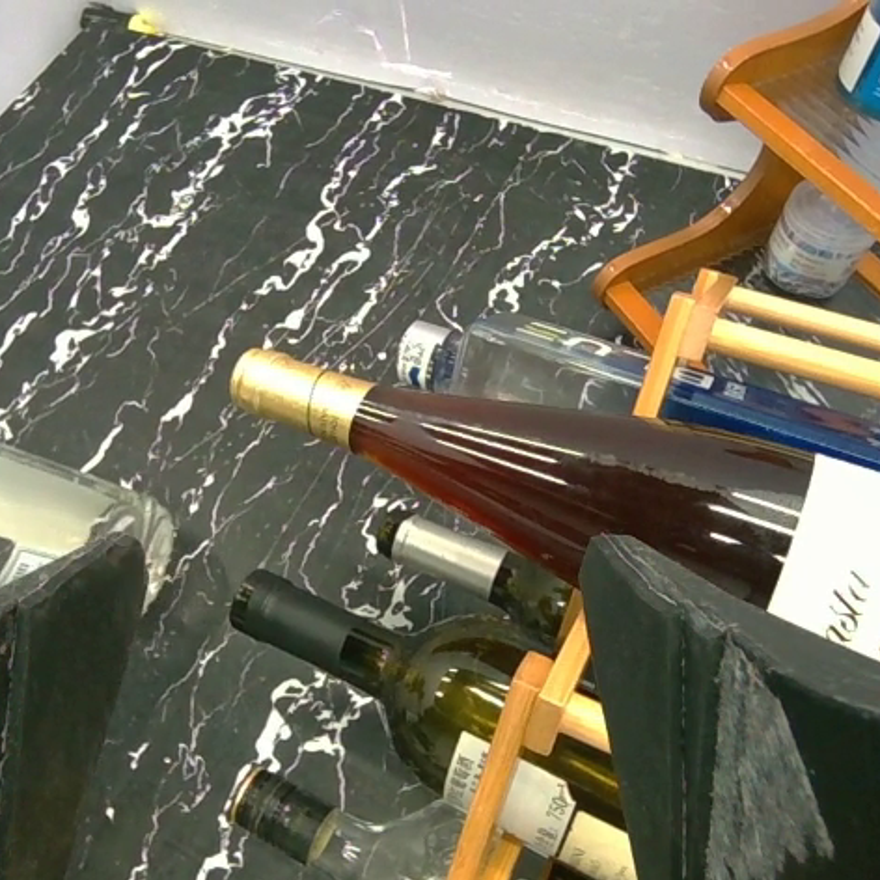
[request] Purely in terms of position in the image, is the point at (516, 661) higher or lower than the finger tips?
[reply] lower
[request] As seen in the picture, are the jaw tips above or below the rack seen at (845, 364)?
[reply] below
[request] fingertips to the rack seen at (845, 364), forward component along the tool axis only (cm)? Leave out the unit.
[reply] 12.0
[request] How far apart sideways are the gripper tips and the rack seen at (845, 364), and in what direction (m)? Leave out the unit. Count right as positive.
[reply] 0.162
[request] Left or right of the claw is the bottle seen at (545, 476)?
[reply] right
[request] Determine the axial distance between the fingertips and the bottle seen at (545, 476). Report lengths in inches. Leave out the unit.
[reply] 3.5
